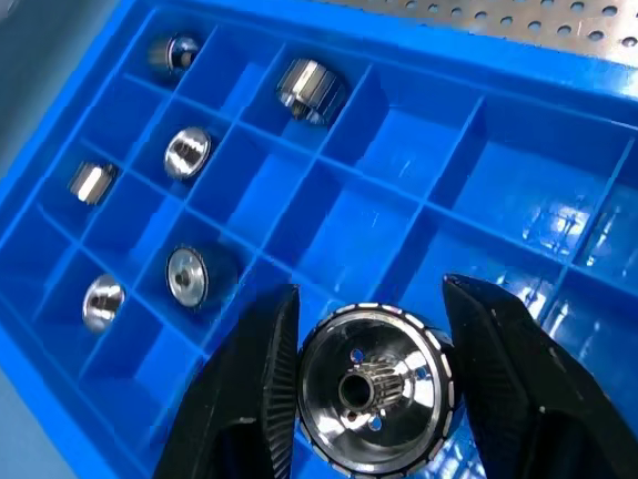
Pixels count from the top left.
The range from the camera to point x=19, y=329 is 24.5 centimetres.
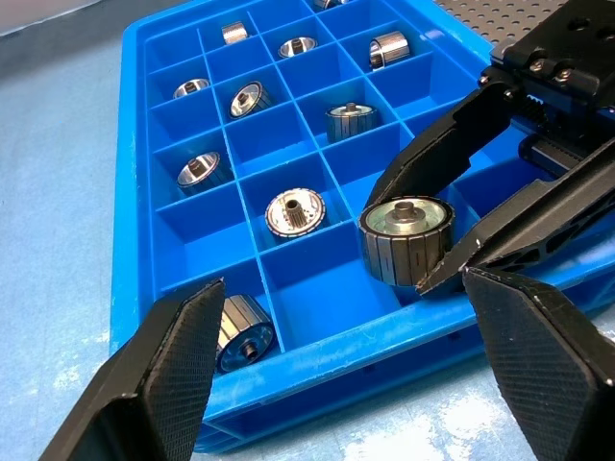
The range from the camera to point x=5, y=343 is 23.6 centimetres.
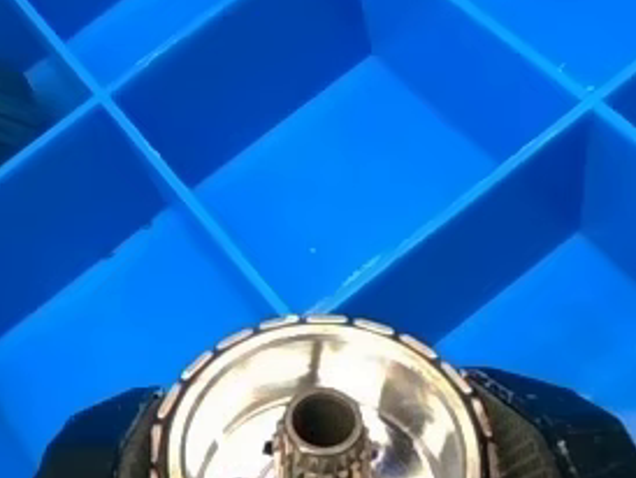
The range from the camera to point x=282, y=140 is 17.3 centimetres.
